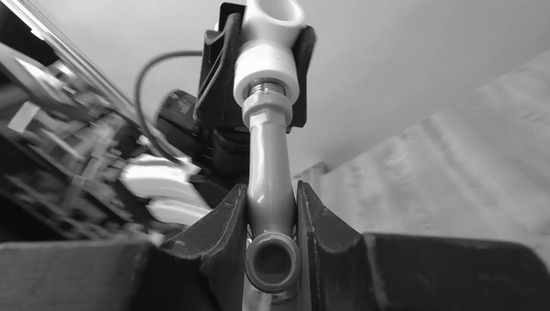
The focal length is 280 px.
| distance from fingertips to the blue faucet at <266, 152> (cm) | 2.5 |
